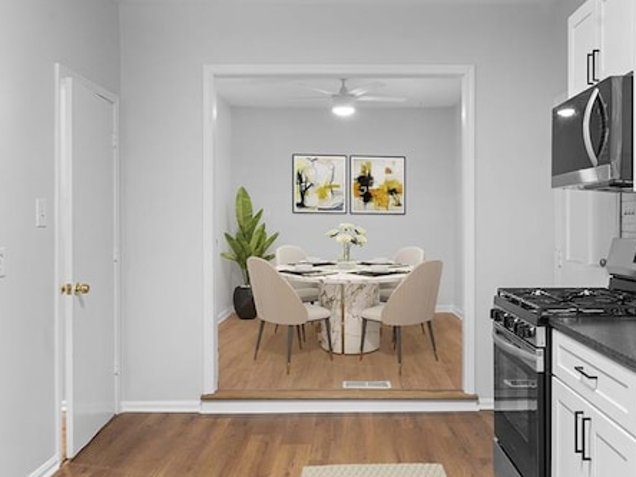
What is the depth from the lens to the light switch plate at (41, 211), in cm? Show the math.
Edges: (40, 198), (40, 228)
True span across the view: about 14.3 cm
Span in pixels = 228 - 198 = 30 px
Focal length: about 650 px
Distance = focal length * true span / span in pixels = 650 * 14.3 / 30 = 309.8 cm
